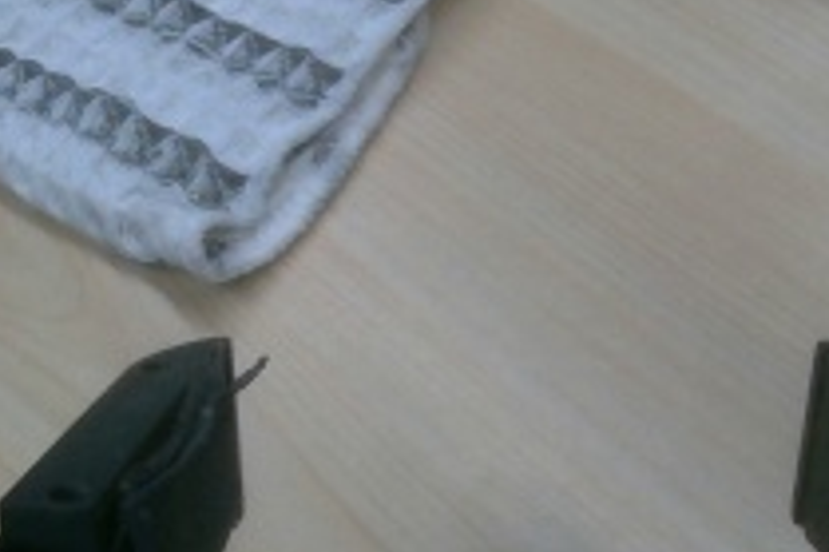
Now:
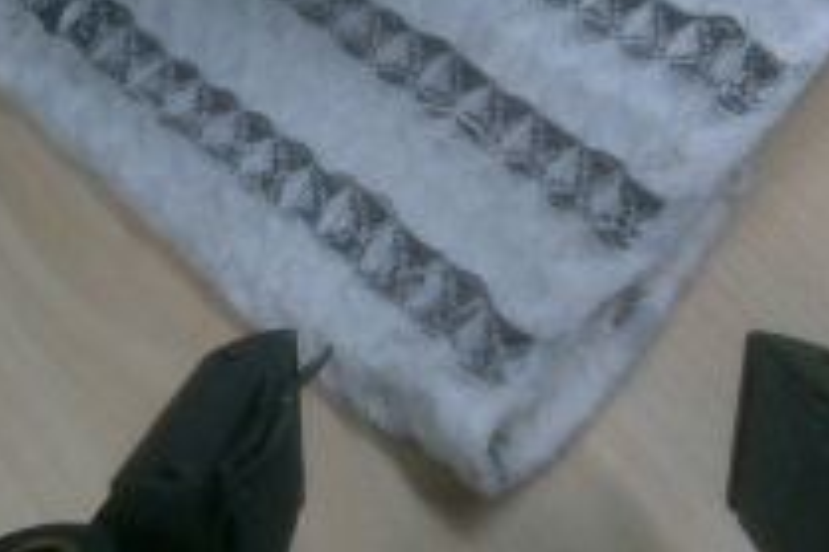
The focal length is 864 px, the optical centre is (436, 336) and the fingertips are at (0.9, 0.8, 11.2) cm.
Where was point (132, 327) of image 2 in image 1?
out of view
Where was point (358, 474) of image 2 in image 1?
[122, 295]
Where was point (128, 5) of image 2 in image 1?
out of view
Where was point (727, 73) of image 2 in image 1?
out of view
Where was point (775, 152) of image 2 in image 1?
[440, 34]
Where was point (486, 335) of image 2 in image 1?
[212, 181]
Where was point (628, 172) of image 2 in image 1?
[315, 56]
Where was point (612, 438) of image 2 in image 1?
[322, 245]
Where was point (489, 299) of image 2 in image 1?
[210, 154]
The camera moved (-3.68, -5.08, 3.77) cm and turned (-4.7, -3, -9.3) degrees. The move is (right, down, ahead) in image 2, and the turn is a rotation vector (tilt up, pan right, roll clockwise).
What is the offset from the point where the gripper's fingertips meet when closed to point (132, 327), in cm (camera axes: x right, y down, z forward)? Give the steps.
In image 1: out of view, so can't triangulate
Depth by eye ~ 14.0 cm
Right of the camera = (x - centre x) * depth / focal length = (132 - 436) * 14.0 / 864 = -4.9 cm
Down from the camera = (y - centre y) * depth / focal length = (327 - 336) * 14.0 / 864 = -0.1 cm
Offset = (right, down, depth) - fingertips = (-4.9, -0.1, 14.0) - (0.9, 0.8, 11.2) = (-5.8, -0.9, 2.8) cm
If I closed now, would that point be between the fingertips? no
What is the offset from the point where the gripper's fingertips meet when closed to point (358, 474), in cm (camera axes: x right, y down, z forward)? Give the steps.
In image 1: (122, 295)
Lens distortion: small
With the camera's turn undone = (122, 295) rotated by (4.7, 3, 9.3) degrees = (186, 179)
Shift in y = 179 - 474 = -295 px
Pixels from centre = 179 - 336 = -157 px
Depth = (focal length * move down - pixels from centre * move ahead) / shift = (864 * (-5.08) - (-157) * 3.77) / (-295) = (-4389.12 - (-591.89)) / (-295) = -3797.23 / (-295) = 12.9 cm
Right of the camera = (x - centre x) * depth / focal length = (358 - 436) * 12.9 / 864 = -1.2 cm
Down from the camera = (y - centre y) * depth / focal length = (474 - 336) * 12.9 / 864 = 2.1 cm
Offset = (right, down, depth) - fingertips = (-1.2, 2.1, 12.9) - (0.9, 0.8, 11.2) = (-2.1, 1.3, 1.7) cm
If I closed now, would that point be between the fingertips? maybe
